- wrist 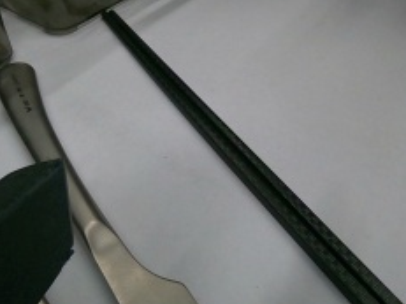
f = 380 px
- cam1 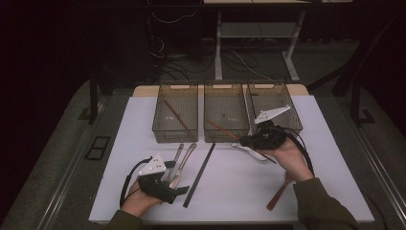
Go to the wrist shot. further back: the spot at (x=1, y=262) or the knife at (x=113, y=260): knife at (x=113, y=260)
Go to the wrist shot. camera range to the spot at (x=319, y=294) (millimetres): 134
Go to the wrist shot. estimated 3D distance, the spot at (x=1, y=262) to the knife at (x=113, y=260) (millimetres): 73
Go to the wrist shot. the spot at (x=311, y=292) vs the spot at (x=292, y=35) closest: spot at (x=311, y=292)
